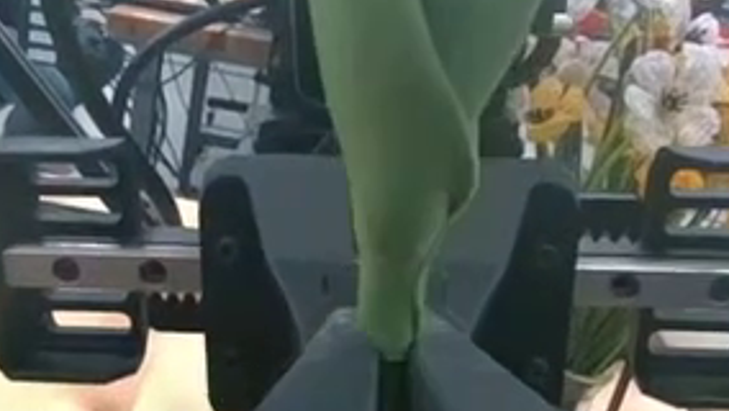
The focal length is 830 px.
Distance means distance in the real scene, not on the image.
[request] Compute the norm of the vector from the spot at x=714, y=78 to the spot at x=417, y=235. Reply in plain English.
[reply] Estimated: 230 millimeters.
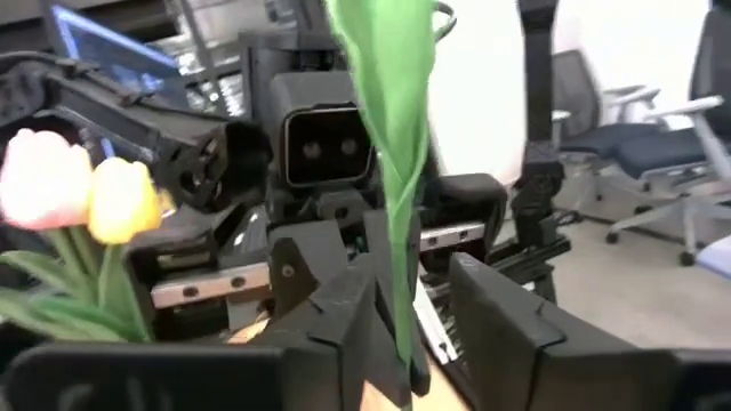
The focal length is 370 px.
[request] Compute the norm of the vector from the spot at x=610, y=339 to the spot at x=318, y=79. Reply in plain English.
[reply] Estimated: 170 millimeters.
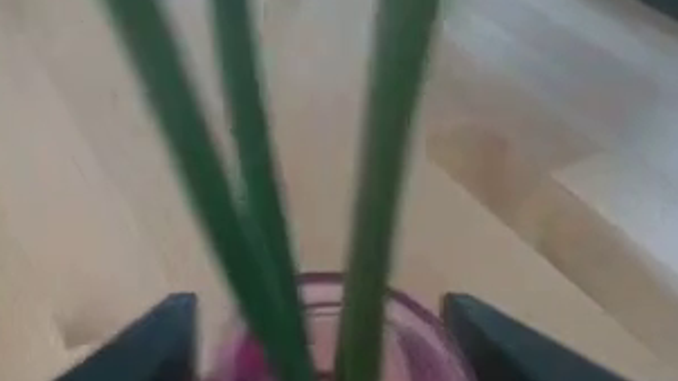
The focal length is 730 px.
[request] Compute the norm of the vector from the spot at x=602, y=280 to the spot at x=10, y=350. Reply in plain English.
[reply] Estimated: 225 millimeters.
